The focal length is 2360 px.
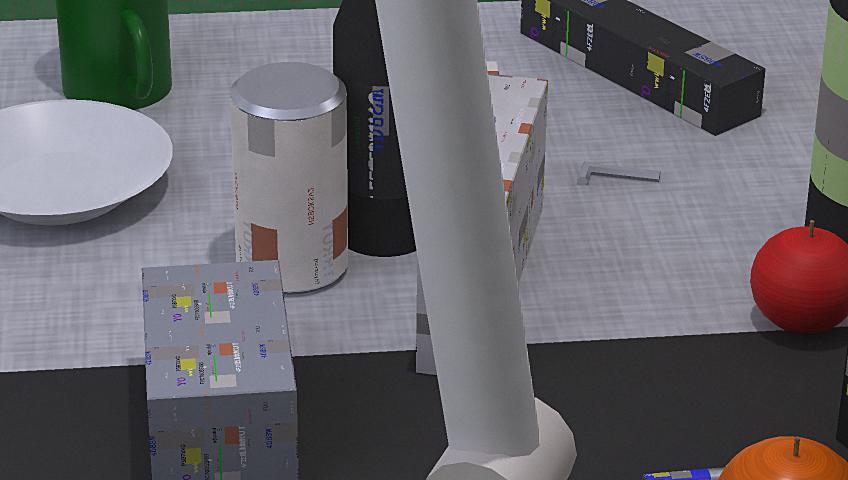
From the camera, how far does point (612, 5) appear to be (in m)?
1.62

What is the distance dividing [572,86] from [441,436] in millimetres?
409

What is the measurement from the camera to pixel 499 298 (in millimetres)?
982

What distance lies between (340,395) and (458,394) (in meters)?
0.29

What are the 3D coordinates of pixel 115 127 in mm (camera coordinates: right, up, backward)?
(-197, 72, -1509)

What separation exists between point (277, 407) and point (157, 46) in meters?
0.43

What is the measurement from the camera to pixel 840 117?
53.76 inches

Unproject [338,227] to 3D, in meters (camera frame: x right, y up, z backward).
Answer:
(-0.049, 0.007, -1.364)

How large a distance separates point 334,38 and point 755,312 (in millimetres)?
290

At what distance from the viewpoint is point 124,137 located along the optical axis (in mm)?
1503

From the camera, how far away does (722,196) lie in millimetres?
1475

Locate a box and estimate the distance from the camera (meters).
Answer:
[651, 59], 1.564 meters

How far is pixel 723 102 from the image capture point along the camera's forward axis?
60.23 inches

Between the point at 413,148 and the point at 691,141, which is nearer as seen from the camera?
the point at 413,148

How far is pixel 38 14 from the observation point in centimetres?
304.4

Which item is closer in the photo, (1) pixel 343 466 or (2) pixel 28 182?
(1) pixel 343 466

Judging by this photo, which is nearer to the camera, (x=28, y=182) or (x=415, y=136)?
(x=415, y=136)

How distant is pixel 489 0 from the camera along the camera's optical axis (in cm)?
309.2
